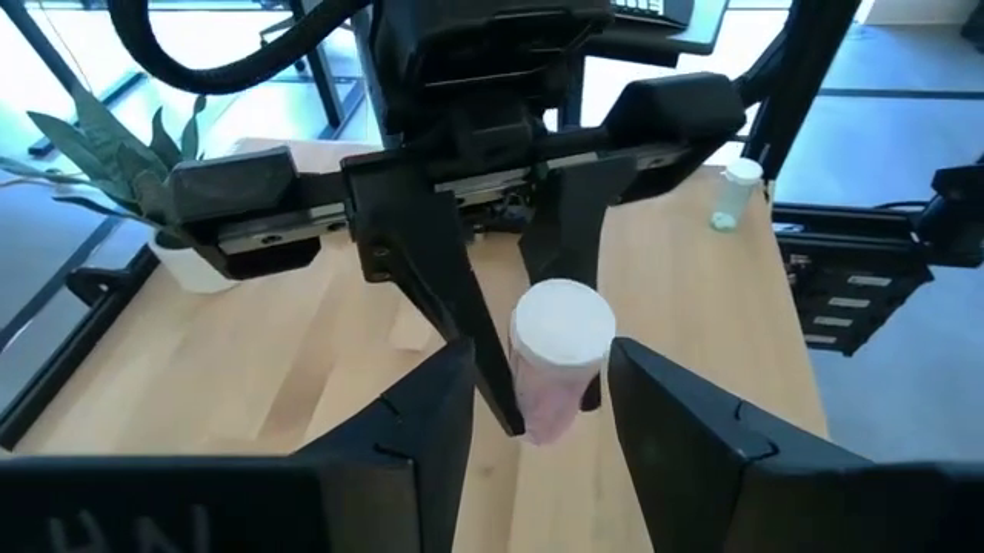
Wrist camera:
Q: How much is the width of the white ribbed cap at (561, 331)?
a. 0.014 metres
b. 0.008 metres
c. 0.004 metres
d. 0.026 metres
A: d. 0.026 metres
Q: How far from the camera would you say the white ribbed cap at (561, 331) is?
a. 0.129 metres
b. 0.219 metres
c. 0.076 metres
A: a. 0.129 metres
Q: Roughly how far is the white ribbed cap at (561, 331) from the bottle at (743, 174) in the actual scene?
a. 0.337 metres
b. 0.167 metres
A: a. 0.337 metres
